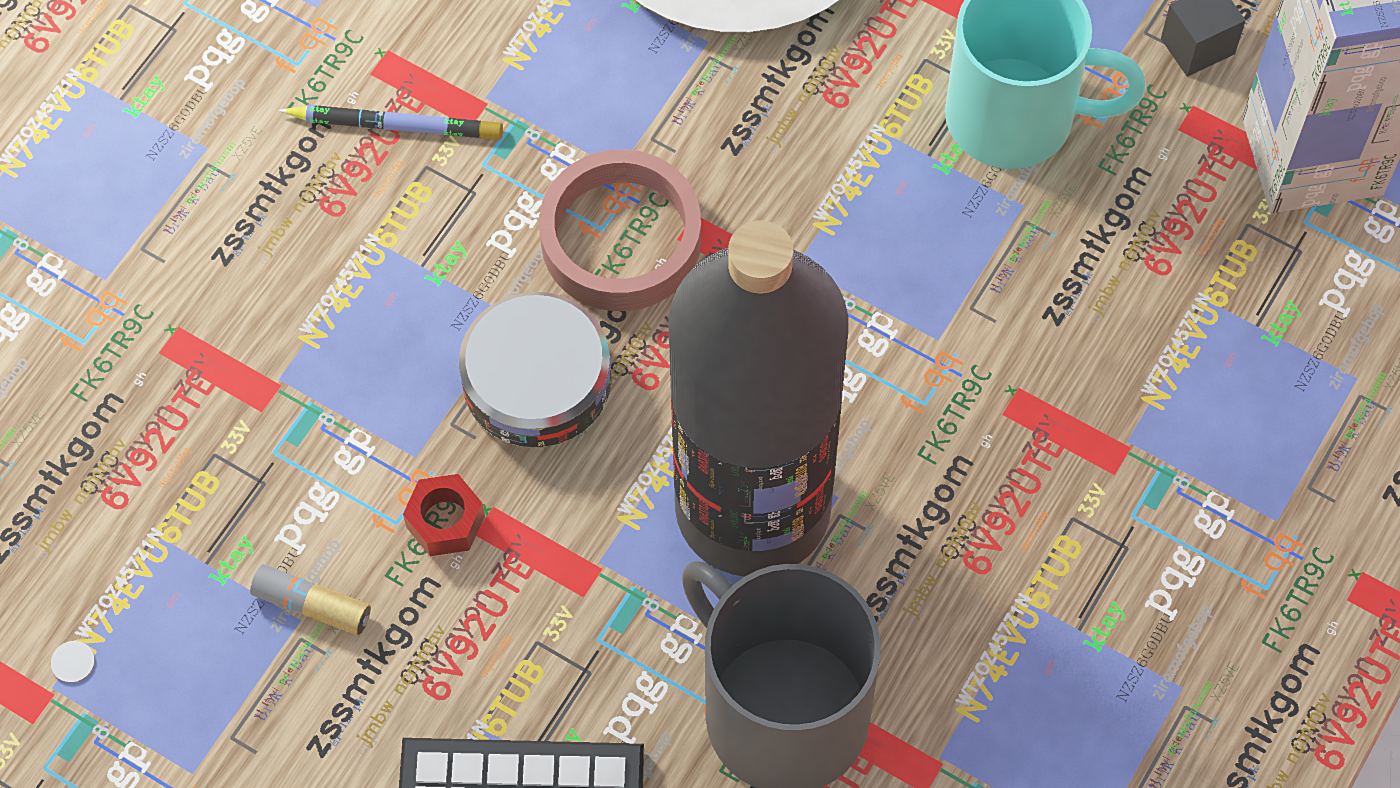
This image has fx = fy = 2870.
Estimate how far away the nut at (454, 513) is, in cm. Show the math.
Real span ≈ 4.4 cm
Edges: (404, 520), (483, 509)
Span in the image = √((483 - 404)² + (520 - 509)²) = 80 px
Depth = focal length · real span / span in the image = 2870 · 4.4 / 80 = 157.9 cm
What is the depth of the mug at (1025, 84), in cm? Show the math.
Real span ≈ 11.3 cm
Edges: (948, 84), (1145, 84)
Span in the image = 1145 - 948 = 197 px
Depth = focal length · real span / span in the image = 2870 · 11.3 / 197 = 164.6 cm
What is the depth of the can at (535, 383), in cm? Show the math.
Real span ≈ 8.9 cm
Edges: (535, 292), (535, 447)
Span in the image = 447 - 292 = 155 px
Depth = focal length · real span / span in the image = 2870 · 8.9 / 155 = 164.8 cm
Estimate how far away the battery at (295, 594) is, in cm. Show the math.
Real span ≈ 6.8 cm
Edges: (253, 578), (367, 621)
Span in the image = √((367 - 253)² + (621 - 578)²) = 122 px
Depth = focal length · real span / span in the image = 2870 · 6.8 / 122 = 160.0 cm
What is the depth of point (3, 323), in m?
1.659
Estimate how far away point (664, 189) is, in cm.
168.3
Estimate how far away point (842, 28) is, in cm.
173.8
